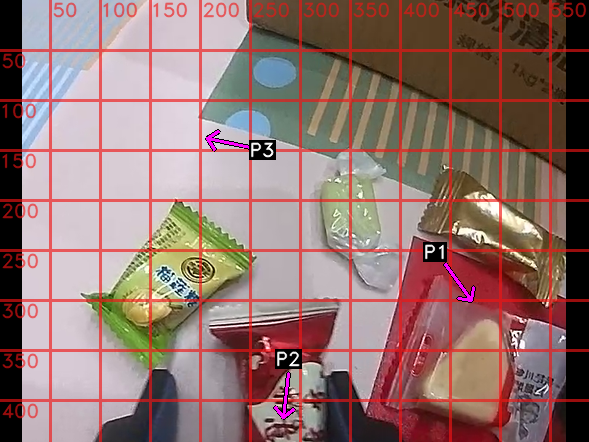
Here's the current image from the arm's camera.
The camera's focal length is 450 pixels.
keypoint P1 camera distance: 14.0 centimetres.
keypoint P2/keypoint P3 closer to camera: Keypoint P2.
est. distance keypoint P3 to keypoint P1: 10.7 centimetres.
